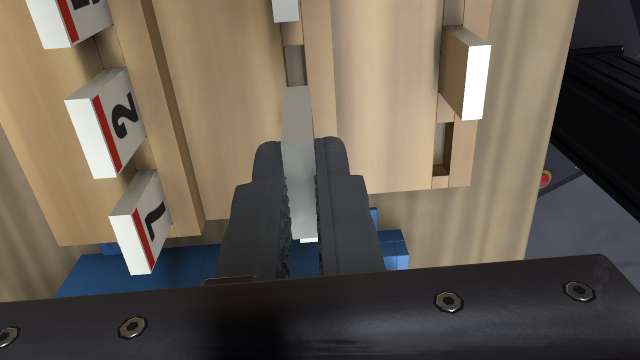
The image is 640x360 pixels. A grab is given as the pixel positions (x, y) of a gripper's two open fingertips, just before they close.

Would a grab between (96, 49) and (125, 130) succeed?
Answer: No

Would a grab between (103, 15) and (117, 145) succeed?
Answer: No

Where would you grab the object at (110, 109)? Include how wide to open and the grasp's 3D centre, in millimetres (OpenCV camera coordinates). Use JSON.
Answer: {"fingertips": [[66, 117], [169, 111]], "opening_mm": 49, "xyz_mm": [-96, -31, 210]}

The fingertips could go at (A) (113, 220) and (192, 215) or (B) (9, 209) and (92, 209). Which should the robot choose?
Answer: A

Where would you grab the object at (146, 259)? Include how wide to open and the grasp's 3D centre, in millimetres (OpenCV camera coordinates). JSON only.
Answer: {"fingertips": [[86, 167], [203, 247]], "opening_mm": 74, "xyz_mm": [-92, 16, 238]}

